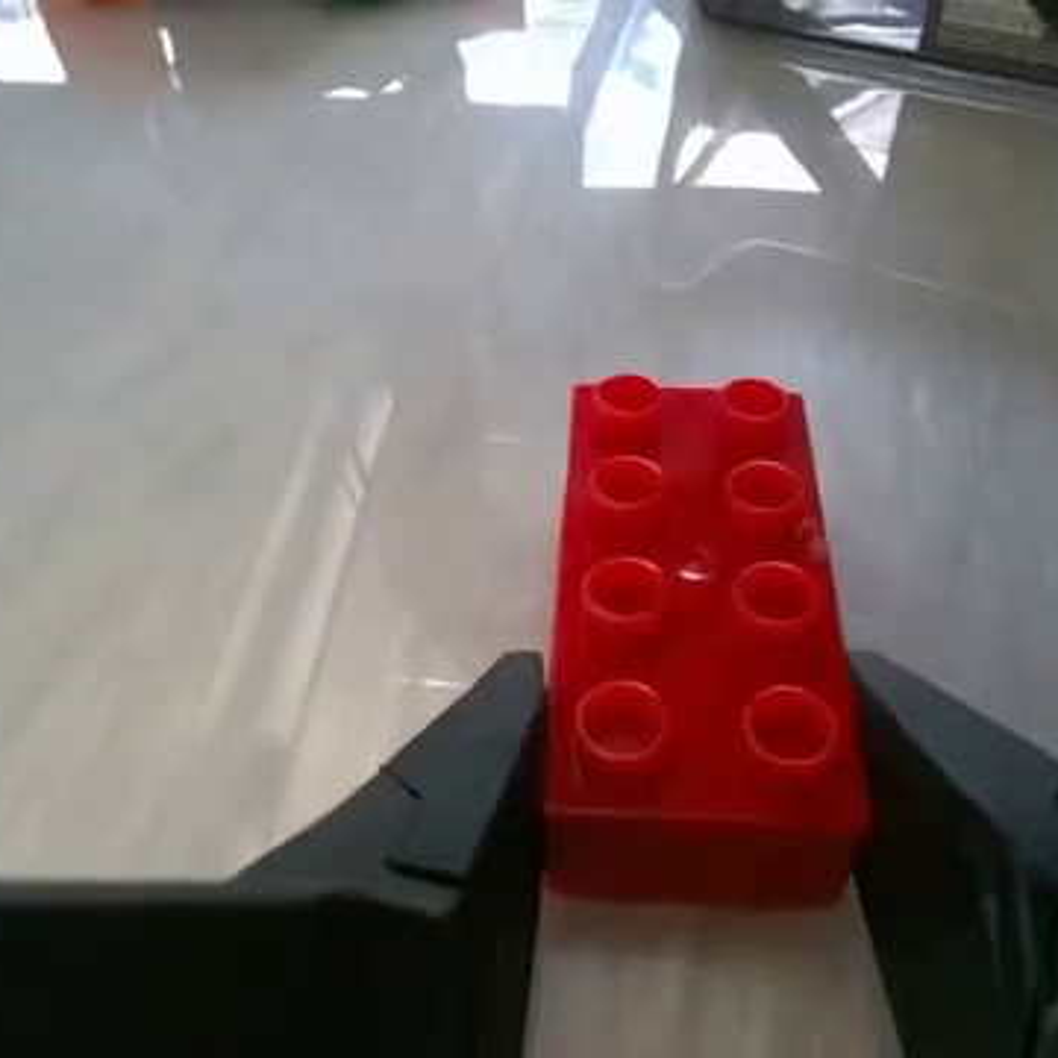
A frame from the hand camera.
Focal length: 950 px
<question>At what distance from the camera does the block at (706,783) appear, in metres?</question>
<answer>That's 0.087 metres.</answer>
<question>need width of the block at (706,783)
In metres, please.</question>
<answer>Looks like 0.029 metres.</answer>
